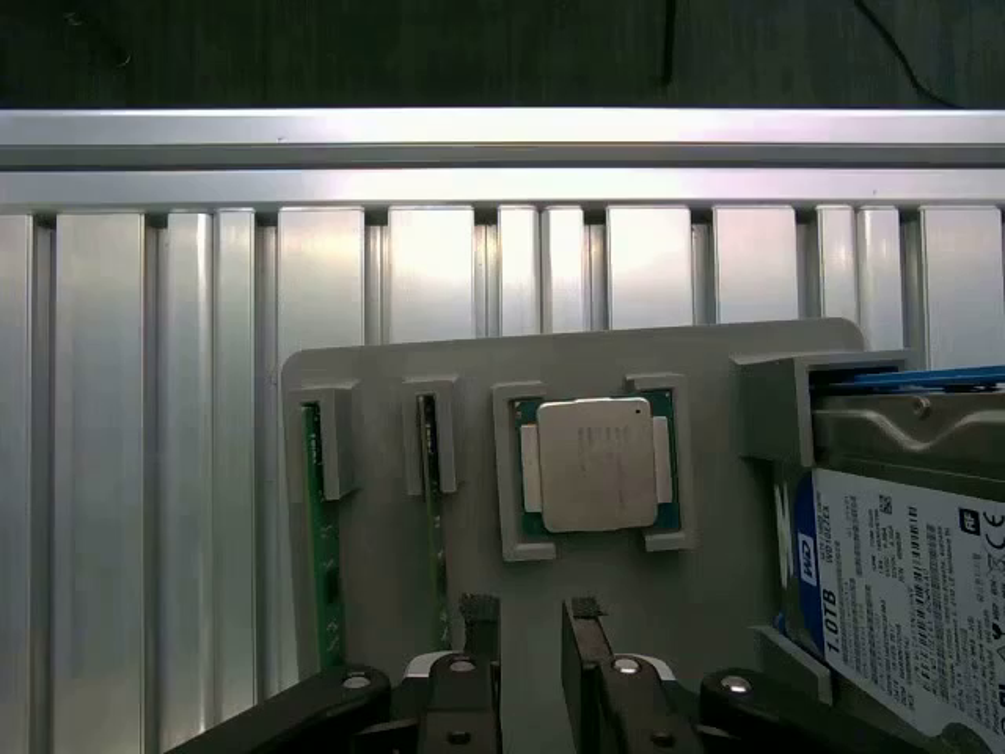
the grey parts tray at (x=705, y=597) range from camera (centimetres): 22
the hard drive at (x=911, y=580)–the silver CPU chip at (x=589, y=464) distance (centimetres): 9
the silver CPU chip at (x=589, y=464) span across (centimetres): 4
